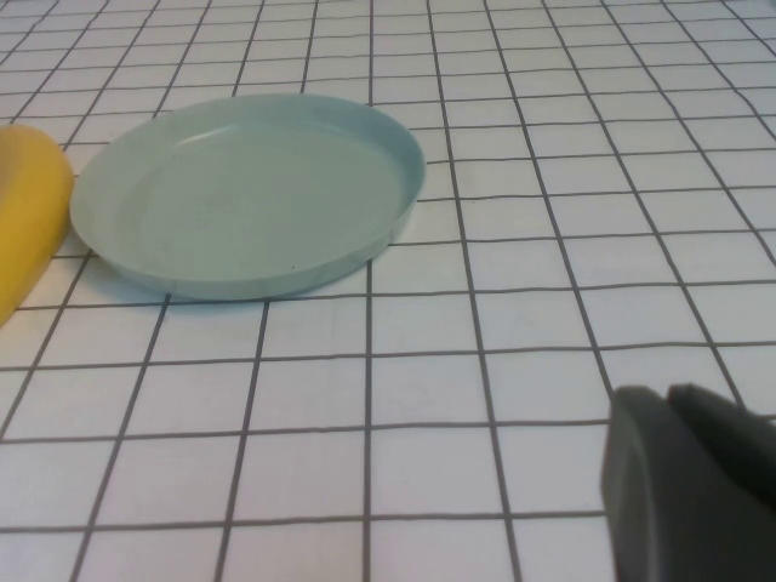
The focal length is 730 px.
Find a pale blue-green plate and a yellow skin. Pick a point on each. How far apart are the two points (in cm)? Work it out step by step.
Pale blue-green plate: pixel (255, 194), depth: about 43.6 cm
Yellow skin: pixel (36, 175), depth: about 39.9 cm
Gap in the image plane: about 11.0 cm
Depth gap = 43.6 - 39.9 = 3.7 cm
Total distance = sqrt(gap in the image plane^2 + depth gap^2) = sqrt(11.0^2 + 3.7^2) = 11.6 cm
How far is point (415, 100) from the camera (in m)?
0.53
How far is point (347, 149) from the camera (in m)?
0.47
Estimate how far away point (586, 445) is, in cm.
28.8
